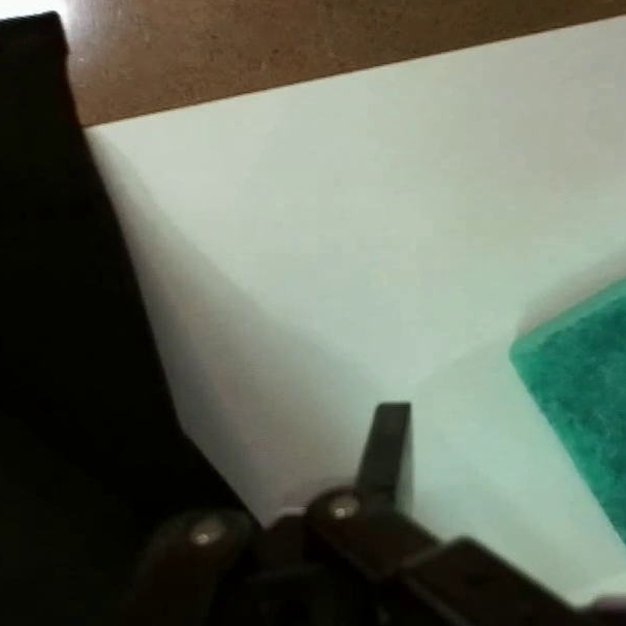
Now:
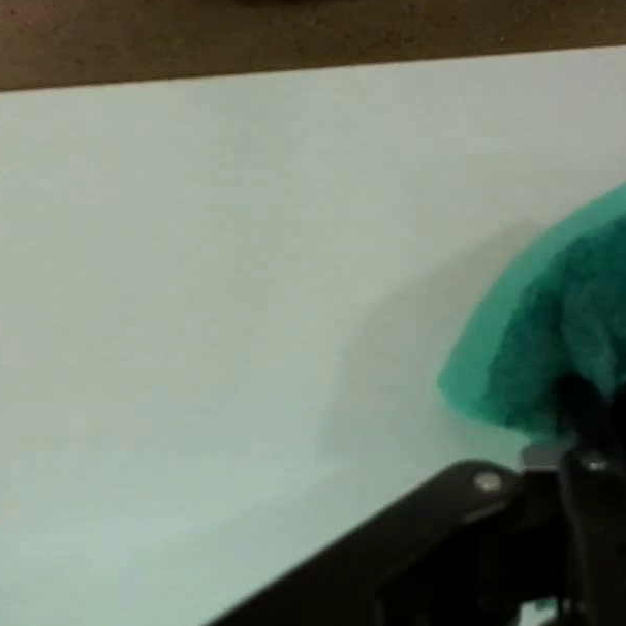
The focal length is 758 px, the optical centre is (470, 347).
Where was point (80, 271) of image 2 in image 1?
out of view
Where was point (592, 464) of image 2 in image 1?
on the gripper
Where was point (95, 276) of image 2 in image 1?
out of view
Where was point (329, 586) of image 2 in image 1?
on the gripper
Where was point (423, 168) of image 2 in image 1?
out of view
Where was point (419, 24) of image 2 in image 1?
out of view
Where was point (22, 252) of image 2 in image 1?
[603, 165]
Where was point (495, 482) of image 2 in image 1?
on the gripper
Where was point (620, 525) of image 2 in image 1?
on the gripper
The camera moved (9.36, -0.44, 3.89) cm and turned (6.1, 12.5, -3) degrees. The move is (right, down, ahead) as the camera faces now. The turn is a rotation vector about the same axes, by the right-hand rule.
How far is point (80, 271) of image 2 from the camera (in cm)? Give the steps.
In image 1: out of view, so can't triangulate
Depth ≈ 17.3 cm
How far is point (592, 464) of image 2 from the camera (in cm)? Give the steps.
In image 1: it moves with the camera, so can't triangulate
Depth ≈ 12.6 cm
